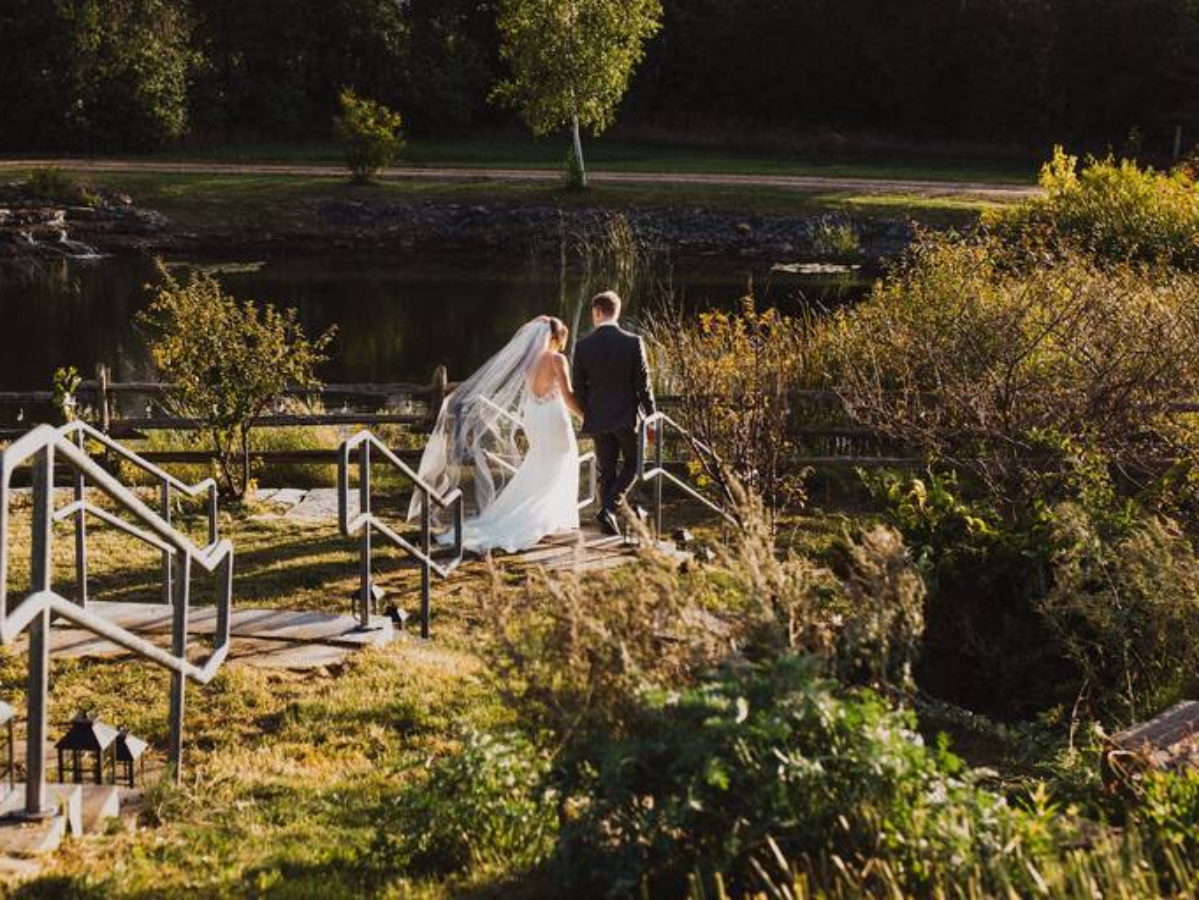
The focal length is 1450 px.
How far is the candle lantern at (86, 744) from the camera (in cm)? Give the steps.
Edge pixels: (84, 713), (84, 782)
True span ≈ 23.9 cm
Span in the image = 782 − 713 = 69 px
Distance = focal length × true span ÷ span in the image = 1450 × 23.9 ÷ 69 = 502.2 cm
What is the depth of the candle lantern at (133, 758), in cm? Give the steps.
Edge pixels: (134, 733), (122, 784)
True span ≈ 19.1 cm
Span in the image = √((134 − 122)² + (784 − 733)²) = 52 px
Distance = focal length × true span ÷ span in the image = 1450 × 19.1 ÷ 52 = 532.6 cm
